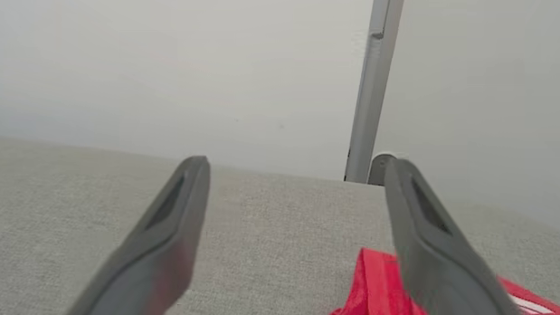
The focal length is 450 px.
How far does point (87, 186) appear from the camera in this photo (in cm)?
40.2

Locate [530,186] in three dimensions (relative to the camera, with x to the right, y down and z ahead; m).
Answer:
(0.371, 0.042, 0.659)

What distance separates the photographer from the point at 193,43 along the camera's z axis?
568 mm

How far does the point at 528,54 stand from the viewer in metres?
0.555

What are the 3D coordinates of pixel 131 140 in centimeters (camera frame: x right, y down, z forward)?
(-21.5, -2.5, 65.8)

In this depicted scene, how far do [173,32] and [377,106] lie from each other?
288mm

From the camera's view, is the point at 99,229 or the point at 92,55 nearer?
the point at 99,229

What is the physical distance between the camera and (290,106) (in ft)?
1.980

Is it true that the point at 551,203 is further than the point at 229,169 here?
Yes

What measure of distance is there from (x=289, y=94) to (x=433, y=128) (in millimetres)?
211

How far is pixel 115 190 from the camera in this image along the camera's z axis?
1.314 ft

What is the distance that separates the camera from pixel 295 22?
538mm

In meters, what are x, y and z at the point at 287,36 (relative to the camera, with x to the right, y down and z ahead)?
(0.010, -0.152, 0.550)

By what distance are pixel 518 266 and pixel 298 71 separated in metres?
0.332

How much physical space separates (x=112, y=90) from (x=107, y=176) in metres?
0.237

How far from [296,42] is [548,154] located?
0.397m

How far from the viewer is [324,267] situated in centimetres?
34.6

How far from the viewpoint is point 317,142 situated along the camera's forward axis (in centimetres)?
63.0

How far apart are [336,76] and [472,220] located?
24.8cm

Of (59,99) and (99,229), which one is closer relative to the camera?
(99,229)

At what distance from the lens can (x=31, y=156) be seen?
43.8cm
